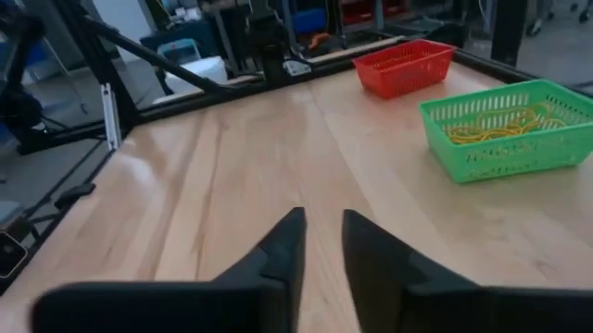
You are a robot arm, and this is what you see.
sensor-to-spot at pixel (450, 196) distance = 311 millimeters.
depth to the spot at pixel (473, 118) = 376 millimeters.
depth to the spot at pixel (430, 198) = 315 millimeters.
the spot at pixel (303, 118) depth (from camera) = 547 millimeters.
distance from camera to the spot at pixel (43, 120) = 712 millimeters.
